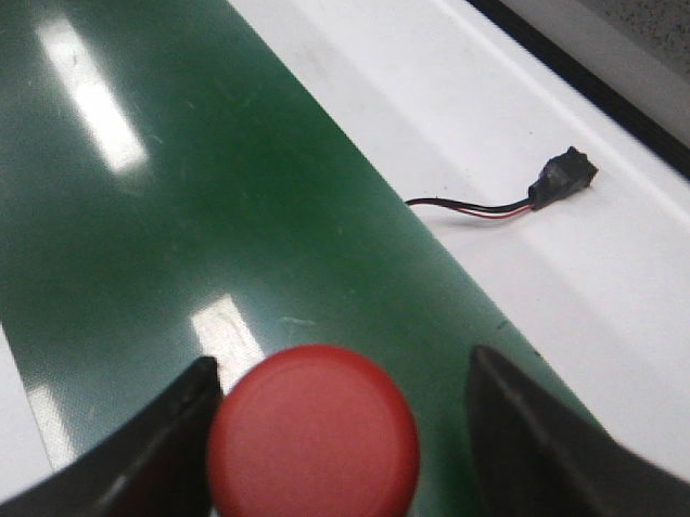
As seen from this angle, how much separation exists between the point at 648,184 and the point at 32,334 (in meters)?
0.312

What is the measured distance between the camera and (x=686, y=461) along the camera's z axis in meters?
0.232

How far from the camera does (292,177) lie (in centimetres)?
22.0

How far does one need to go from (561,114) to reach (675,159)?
0.224 ft

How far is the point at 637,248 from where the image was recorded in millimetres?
285

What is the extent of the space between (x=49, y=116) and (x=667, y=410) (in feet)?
1.000

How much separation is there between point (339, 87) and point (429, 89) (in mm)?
58

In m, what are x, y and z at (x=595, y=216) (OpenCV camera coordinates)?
(0.136, -0.023, 0.294)

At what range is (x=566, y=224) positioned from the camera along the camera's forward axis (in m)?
0.291

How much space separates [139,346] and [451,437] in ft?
0.356

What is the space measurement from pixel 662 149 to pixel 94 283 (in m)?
0.308

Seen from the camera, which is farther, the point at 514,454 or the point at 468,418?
the point at 468,418

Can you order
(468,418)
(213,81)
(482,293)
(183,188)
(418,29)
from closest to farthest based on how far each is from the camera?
(468,418)
(482,293)
(183,188)
(213,81)
(418,29)

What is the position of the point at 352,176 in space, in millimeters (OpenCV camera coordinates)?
(3, -34, 220)

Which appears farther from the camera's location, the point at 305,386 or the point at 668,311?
the point at 668,311

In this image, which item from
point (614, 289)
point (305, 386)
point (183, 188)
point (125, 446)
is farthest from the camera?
point (614, 289)

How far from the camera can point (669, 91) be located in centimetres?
28.9

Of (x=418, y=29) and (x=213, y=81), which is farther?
(x=418, y=29)

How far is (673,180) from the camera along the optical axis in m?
0.307

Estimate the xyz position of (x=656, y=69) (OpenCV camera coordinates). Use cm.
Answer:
(16.6, -10.1, 28.7)

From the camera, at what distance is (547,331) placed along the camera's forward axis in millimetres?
259

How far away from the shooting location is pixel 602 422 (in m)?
0.239

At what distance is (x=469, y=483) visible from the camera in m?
0.162
